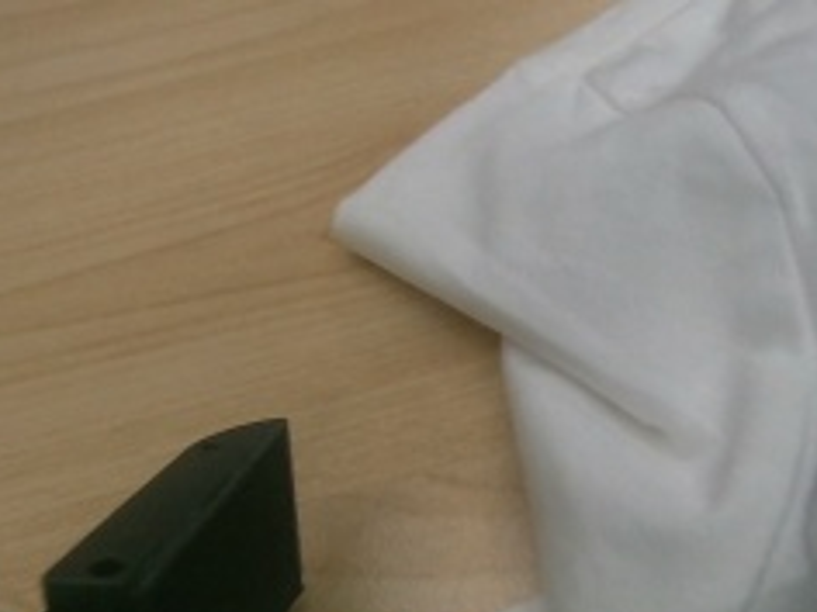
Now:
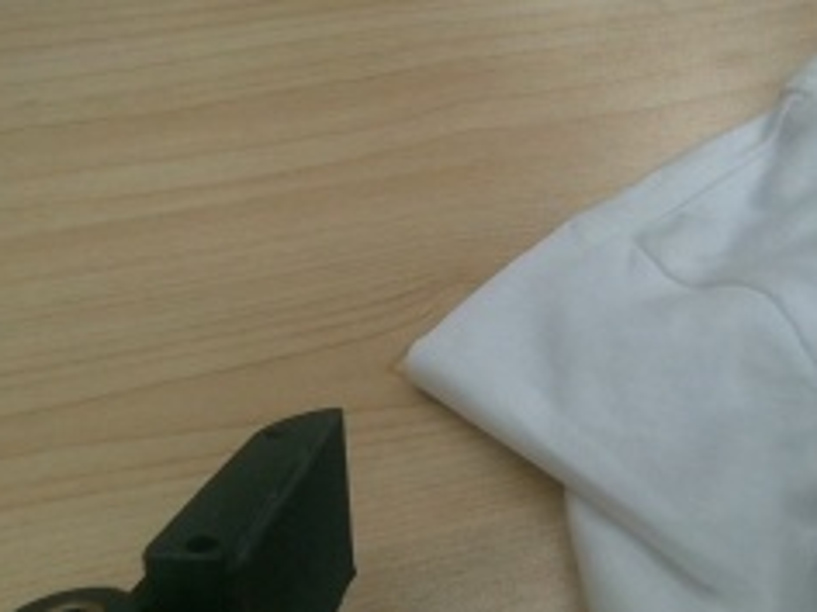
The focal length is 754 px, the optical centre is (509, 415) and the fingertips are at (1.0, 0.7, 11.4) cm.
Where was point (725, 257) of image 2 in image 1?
[681, 85]
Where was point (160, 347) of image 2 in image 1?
[90, 233]
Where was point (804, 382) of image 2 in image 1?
[752, 191]
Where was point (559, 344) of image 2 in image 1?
[491, 186]
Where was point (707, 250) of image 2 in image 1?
[663, 81]
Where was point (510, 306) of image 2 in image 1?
[444, 155]
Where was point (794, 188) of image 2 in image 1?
[761, 3]
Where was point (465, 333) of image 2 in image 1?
[395, 187]
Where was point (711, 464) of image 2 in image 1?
[654, 298]
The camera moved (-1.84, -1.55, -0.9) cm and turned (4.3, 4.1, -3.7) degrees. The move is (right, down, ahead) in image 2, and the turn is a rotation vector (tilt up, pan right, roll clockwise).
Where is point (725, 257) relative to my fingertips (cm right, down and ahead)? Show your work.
In image 1: (681, 85)
Lens distortion: small
Corrected for the turn = (681, 85) rotated by (-4.3, -4.1, 3.7) degrees = (639, 164)
Shift in y = 164 - 257 = -93 px
Pixels from centre = 164 - 415 = -251 px
Depth = (focal length * move down - pixels from centre * move ahead) / shift = (754 * (-1.55) - (-251) * (-0.9)) / (-93) = (-1168.7 - 225.9) / (-93) = -1394.6 / (-93) = 15.0 cm
Right of the camera = (x - centre x) * depth / focal length = (725 - 509) * 15.0 / 754 = 4.3 cm
Down from the camera = (y - centre y) * depth / focal length = (257 - 415) * 15.0 / 754 = -3.1 cm
Offset = (right, down, depth) - fingertips = (4.3, -3.1, 15.0) - (1.0, 0.7, 11.4) = (3.3, -3.8, 3.6) cm
Would the fingertips close on that exact spot? no
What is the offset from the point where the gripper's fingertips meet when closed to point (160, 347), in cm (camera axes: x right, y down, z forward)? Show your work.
In image 1: (90, 233)
Lens distortion: small
Corrected for the turn = (90, 233) rotated by (-4.3, -4.1, 3.7) degrees = (36, 257)
Shift in x = 36 - 160 = -124 px
Pixels from centre = 36 - 509 = -473 px
Depth = (focal length * move right - pixels from centre * move ahead) / shift = (754 * (-1.84) - (-473) * (-0.9)) / (-124) = (-1387.36 - 425.7) / (-124) = -1813.06 / (-124) = 14.6 cm
Right of the camera = (x - centre x) * depth / focal length = (160 - 509) * 14.6 / 754 = -6.8 cm
Down from the camera = (y - centre y) * depth / focal length = (347 - 415) * 14.6 / 754 = -1.3 cm
Offset = (right, down, depth) - fingertips = (-6.8, -1.3, 14.6) - (1.0, 0.7, 11.4) = (-7.8, -2.0, 3.2) cm
Would the fingertips close on that exact spot? no
